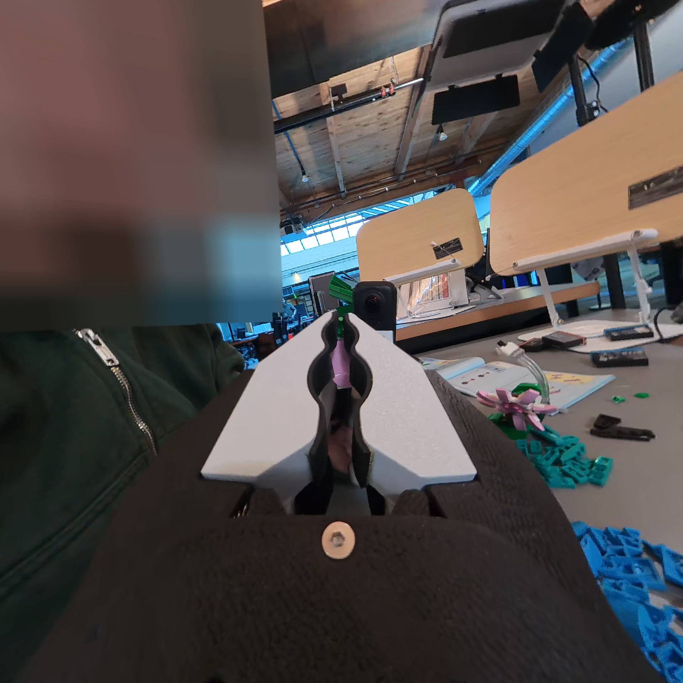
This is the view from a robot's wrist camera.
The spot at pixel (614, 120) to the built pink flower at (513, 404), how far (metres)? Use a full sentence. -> The direct distance between the spot at pixel (614, 120) and the built pink flower at (513, 404) works out to 0.558 metres.
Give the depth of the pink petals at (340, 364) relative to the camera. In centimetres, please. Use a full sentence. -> The z-distance from the camera to the pink petals at (340, 364) is 14.6 centimetres.
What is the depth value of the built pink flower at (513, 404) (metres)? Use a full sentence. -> The built pink flower at (513, 404) sits 0.255 metres from the camera.
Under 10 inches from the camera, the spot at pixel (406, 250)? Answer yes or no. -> no
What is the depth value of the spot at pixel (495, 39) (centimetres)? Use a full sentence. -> The spot at pixel (495, 39) is at a depth of 62.7 centimetres.
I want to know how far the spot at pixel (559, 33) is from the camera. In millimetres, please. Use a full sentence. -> From the lens, the spot at pixel (559, 33) is about 624 millimetres away.
